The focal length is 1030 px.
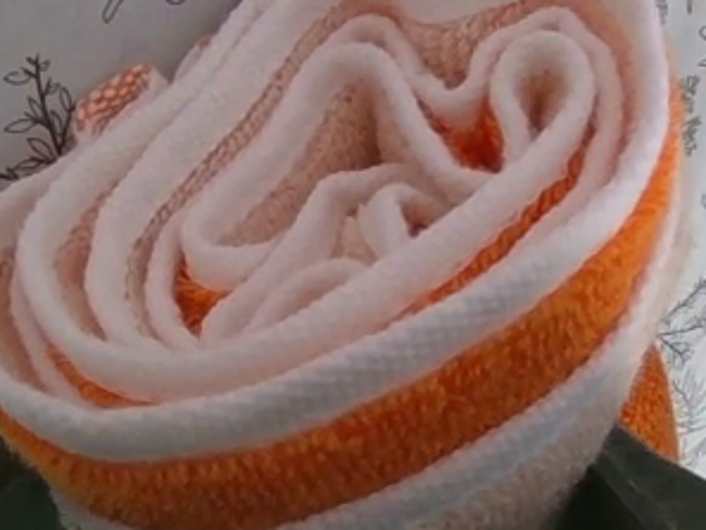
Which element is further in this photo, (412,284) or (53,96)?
(53,96)

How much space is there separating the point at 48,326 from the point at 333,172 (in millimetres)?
38

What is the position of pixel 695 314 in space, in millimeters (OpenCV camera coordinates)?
(97, 14, 292)

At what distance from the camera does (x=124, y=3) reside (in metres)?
0.125

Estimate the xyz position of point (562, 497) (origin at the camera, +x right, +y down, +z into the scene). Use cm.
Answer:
(2.3, 2.6, 11.3)

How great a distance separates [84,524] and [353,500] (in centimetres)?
2.9

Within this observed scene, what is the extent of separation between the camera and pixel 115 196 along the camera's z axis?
4.53 inches

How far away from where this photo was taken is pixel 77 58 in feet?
0.408

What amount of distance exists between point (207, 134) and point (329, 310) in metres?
0.033

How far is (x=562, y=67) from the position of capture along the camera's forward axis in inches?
4.63

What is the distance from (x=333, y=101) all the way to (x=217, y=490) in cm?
5.0

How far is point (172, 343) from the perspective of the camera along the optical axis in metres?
0.104

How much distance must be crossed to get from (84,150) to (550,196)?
0.179 feet

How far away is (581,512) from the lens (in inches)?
4.34

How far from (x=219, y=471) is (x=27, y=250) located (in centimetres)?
3.4

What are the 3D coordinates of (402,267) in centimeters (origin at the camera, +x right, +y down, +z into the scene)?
(0.5, 0.0, 10.1)

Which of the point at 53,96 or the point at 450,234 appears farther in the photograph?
the point at 53,96

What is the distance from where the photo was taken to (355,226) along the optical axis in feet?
0.373

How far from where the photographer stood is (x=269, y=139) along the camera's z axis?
0.400 feet

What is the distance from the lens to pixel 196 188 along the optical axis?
11.9 centimetres
